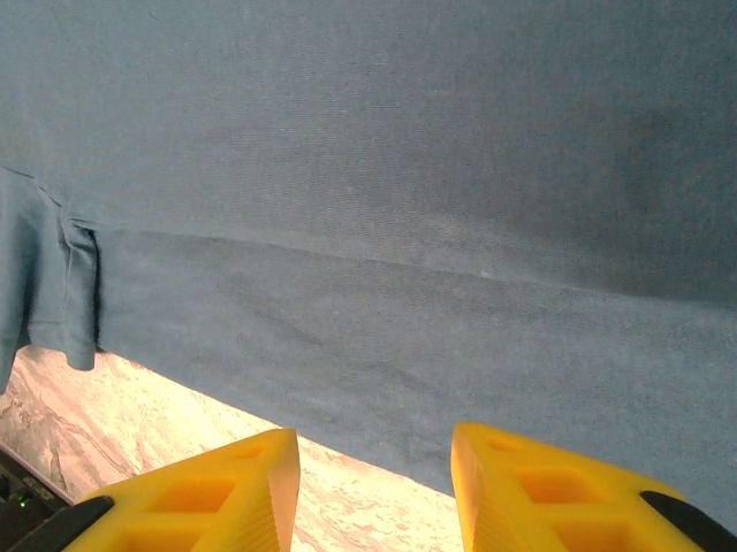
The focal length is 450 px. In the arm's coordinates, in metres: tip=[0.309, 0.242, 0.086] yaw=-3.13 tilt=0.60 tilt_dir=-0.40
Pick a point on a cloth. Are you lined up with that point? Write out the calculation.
Cloth: pixel (380, 223)
Going straight down, the gripper lands at: (483, 341)
Error right in the image ≈ -0.038 m
Error up in the image ≈ 0.039 m
Image right, in the arm's axes = (cos(yaw), sin(yaw)) = (cos(-3.13), sin(-3.13)) = (-1.000, -0.012)
Image up, in the arm's axes = (-sin(yaw), cos(yaw)) = (0.012, -1.000)
Move = error right · image right + error up · image up = -0.038 · (-1.000, -0.012) + 0.039 · (0.012, -1.000) = (0.038, -0.039) m
New position = tip + move = (0.309, 0.242) + (0.038, -0.039) = (0.347, 0.203) m
Distance to move = √(0.038² + (-0.039)²) = 0.054 m
Lined up (within 0.02 m)? 0.054 ≥ 0.02, so no
